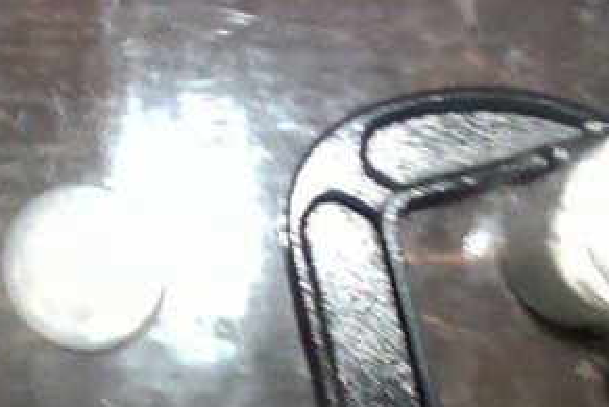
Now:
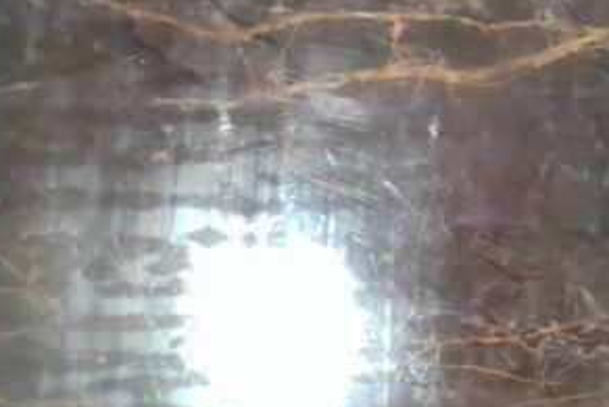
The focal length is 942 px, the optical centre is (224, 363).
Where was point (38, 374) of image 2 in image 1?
out of view
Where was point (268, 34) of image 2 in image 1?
out of view
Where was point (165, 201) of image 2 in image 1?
out of view
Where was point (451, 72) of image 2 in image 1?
out of view
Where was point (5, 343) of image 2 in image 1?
out of view
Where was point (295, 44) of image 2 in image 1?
out of view
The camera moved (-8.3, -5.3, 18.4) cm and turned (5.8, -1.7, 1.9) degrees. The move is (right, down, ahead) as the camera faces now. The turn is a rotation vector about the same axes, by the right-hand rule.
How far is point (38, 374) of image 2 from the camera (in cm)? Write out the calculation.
Same point in image 1: out of view, so can't triangulate
Depth by eye ~ 21.4 cm
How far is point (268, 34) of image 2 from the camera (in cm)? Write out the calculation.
Same point in image 1: out of view, so can't triangulate
Depth by eye ~ 22.0 cm
